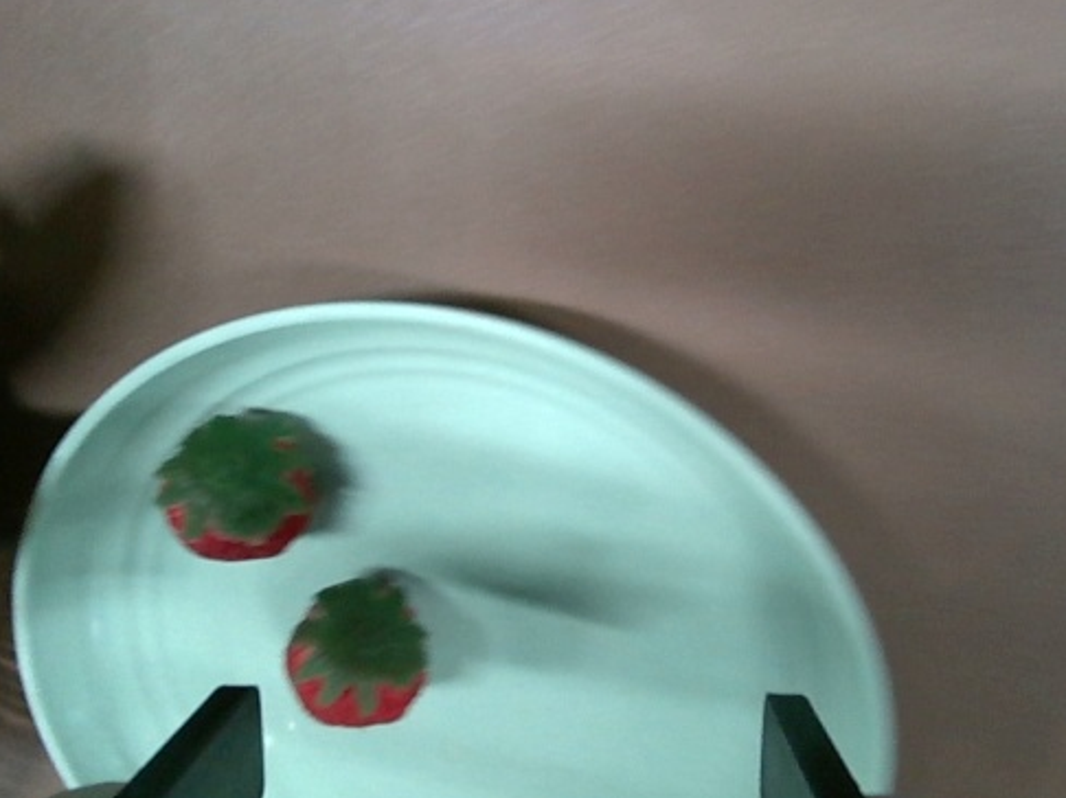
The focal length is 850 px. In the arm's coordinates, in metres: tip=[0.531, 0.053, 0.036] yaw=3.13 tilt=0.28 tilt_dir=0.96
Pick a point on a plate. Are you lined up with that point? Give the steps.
Plate: pixel (582, 764)
Spot straight below the gripper: (549, 630)
Offset right in the picture ≈ 0.006 m
Offset up in the picture ≈ -0.039 m
Picture right, in the arm's axes = (cos(yaw), sin(yaw)) = (cos(3.13), sin(3.13)) = (-1.000, 0.012)
Picture up, in the arm's axes = (-sin(yaw), cos(yaw)) = (-0.012, -1.000)
Move = offset right * picture right + offset up * picture up = 0.006 * (-1.000, 0.012) + (-0.039) * (-0.012, -1.000) = (-0.006, 0.039) m
Goal = tip + move = (0.531, 0.053) + (-0.006, 0.039) = (0.525, 0.092) m
Length of the move = sqrt((-0.006)^2 + 0.039^2) = 0.039 m
Lined up (within 0.02 m)? 0.039 >= 0.02, so no
